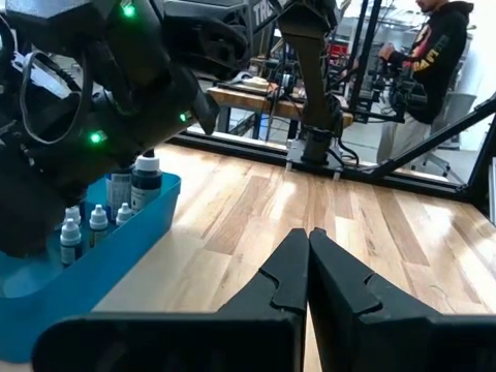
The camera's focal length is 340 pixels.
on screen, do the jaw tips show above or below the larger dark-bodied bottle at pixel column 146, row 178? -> below
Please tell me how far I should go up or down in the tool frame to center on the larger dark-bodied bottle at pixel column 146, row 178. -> 7 cm down
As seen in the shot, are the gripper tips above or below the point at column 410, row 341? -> above
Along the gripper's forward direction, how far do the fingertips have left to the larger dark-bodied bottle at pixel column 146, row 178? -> roughly 29 cm
